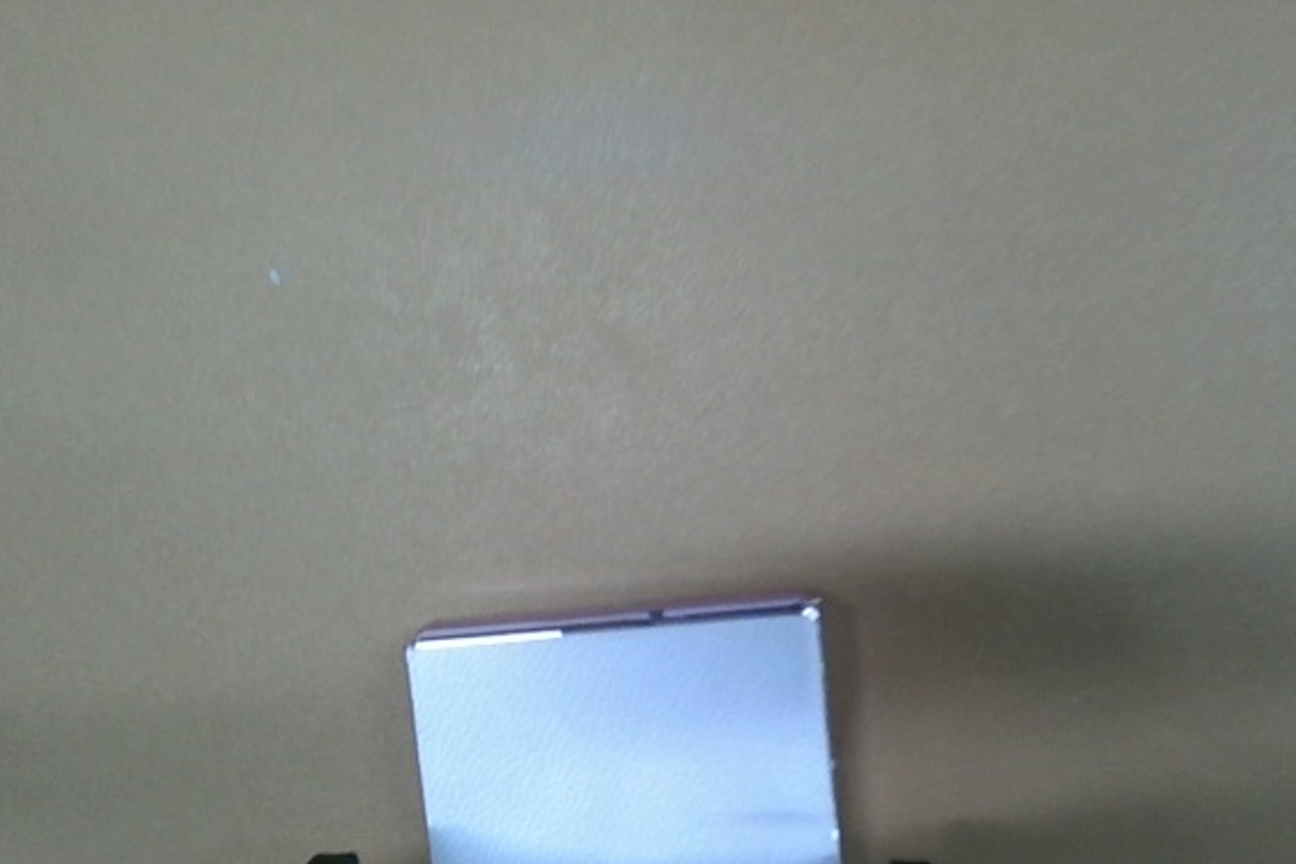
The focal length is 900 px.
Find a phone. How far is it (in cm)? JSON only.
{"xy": [627, 768], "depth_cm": 16.1}
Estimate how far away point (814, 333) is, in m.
0.17
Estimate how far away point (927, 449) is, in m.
0.17
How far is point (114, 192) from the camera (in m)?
0.18
